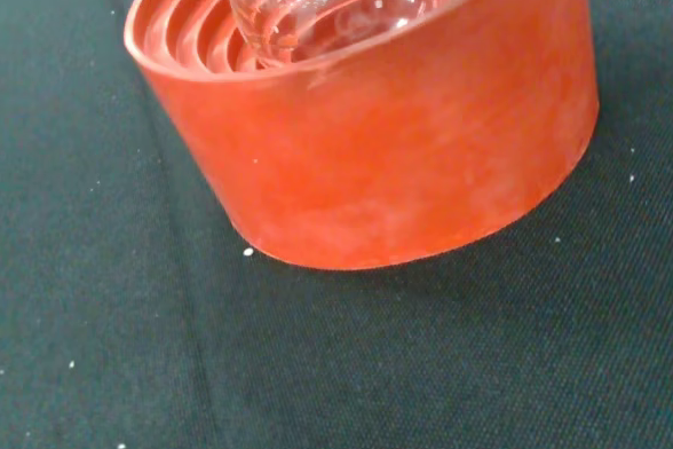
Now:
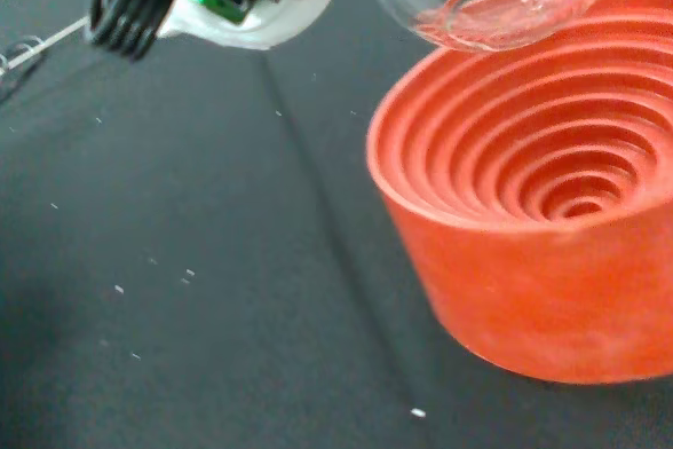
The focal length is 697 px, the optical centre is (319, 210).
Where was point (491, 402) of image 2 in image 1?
[280, 300]
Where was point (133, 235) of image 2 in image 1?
out of view
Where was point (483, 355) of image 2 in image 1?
[271, 250]
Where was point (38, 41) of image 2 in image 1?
out of view
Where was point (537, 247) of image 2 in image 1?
[290, 96]
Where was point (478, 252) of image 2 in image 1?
[232, 111]
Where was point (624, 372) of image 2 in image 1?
[412, 250]
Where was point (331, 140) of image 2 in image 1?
hidden
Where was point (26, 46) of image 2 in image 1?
out of view
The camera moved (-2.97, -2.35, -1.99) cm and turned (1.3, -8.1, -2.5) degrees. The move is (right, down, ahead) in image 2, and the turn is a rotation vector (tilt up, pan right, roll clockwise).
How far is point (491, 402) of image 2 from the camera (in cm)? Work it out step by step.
Match in image 1: (280, 300)
Lens distortion: small
With the camera's turn undone = (280, 300) rotated by (-1.3, 8.1, 2.5) degrees = (374, 317)
Disparity in x = 374 - 491 = -117 px
Pixels from centre = 374 - 319 = 55 px
Depth = (focal length × move right - pixels from centre × move ahead) / disparity = (697 × (-2.97) - 55 × (-1.99)) / (-117) = (-2070.09 - (-109.45)) / (-117) = -1960.64 / (-117) = 16.8 cm
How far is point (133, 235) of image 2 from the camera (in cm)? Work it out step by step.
Match in image 1: out of view, so can't triangulate
Estimated depth ≈ 29.1 cm
